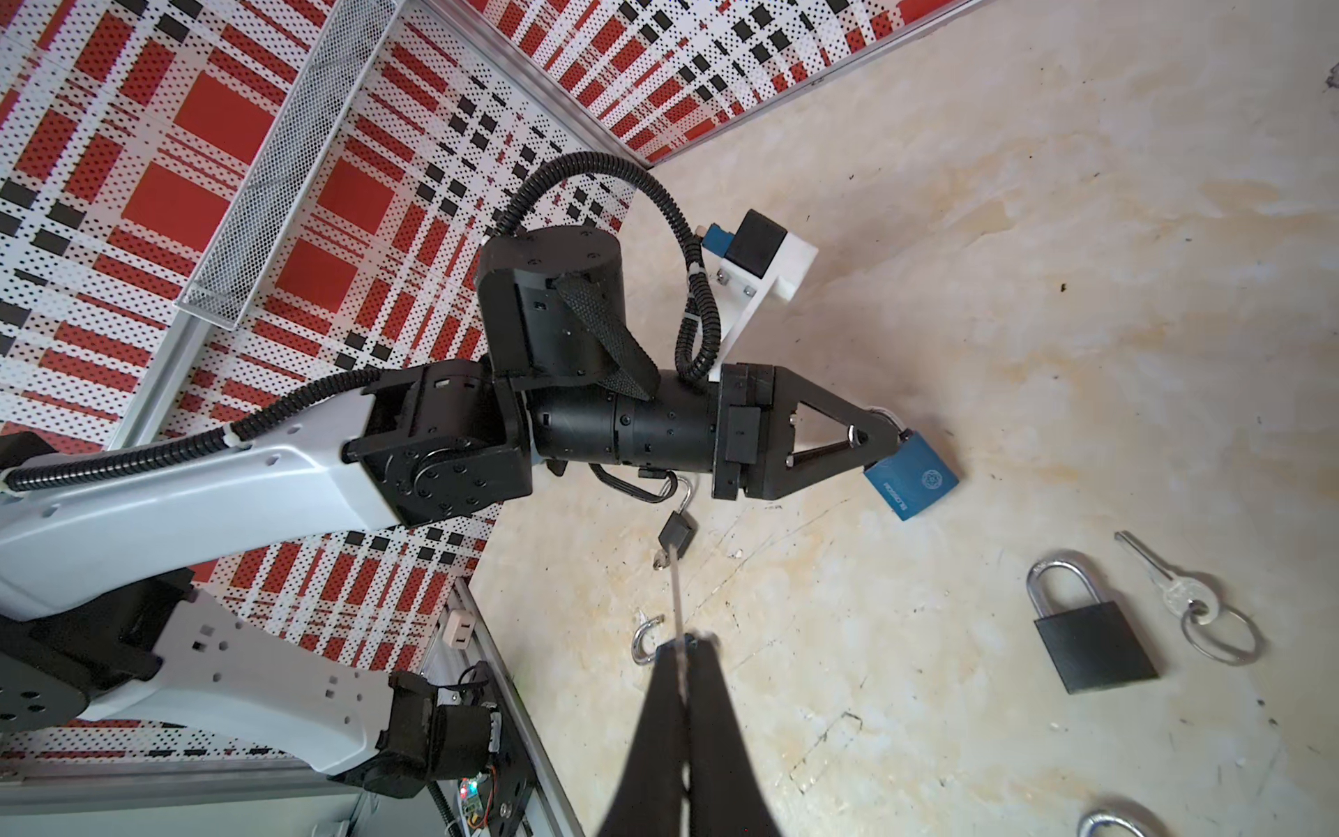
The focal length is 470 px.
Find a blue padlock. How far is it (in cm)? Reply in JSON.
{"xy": [912, 482], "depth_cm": 26.5}
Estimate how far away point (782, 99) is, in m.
0.58
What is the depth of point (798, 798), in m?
0.27
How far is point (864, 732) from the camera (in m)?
0.26
